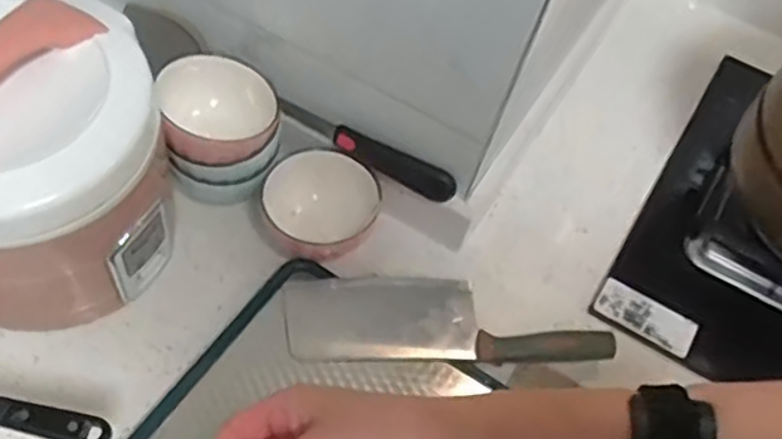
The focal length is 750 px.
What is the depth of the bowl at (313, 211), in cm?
73.6
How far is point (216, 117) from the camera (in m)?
0.681
